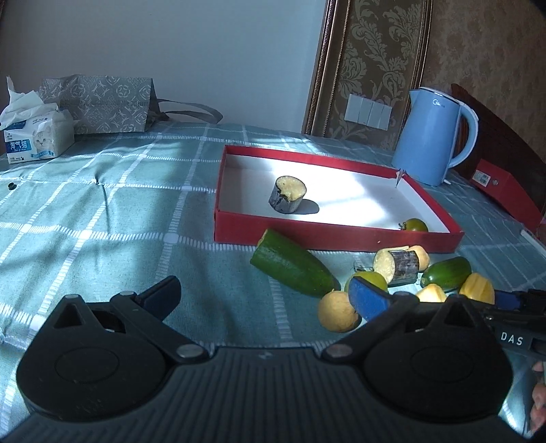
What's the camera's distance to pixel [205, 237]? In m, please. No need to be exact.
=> 0.23
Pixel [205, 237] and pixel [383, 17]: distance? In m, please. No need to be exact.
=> 0.87
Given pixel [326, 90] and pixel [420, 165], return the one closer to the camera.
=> pixel [420, 165]
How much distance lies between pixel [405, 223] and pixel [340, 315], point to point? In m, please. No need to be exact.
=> 0.18
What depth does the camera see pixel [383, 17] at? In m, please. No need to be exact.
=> 0.57
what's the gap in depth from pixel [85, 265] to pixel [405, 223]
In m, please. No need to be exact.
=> 0.10
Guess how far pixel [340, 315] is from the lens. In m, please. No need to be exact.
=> 0.15
